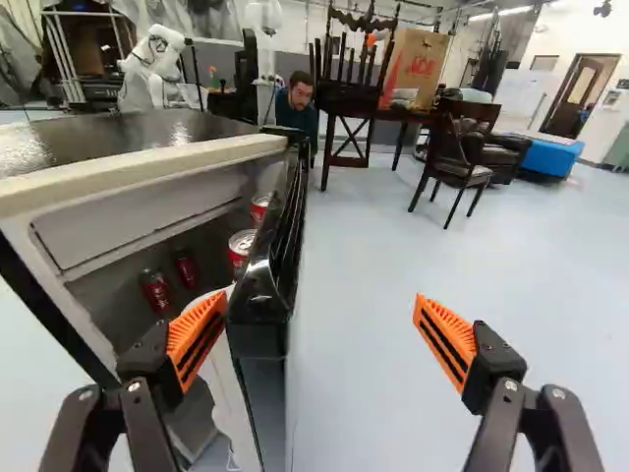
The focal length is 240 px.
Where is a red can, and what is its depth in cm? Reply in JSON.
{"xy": [153, 284], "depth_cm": 52.6}
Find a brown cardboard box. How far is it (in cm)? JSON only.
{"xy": [418, 58], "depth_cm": 215.4}
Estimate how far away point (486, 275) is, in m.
1.506
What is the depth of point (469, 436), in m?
0.774
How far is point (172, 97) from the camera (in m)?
2.238
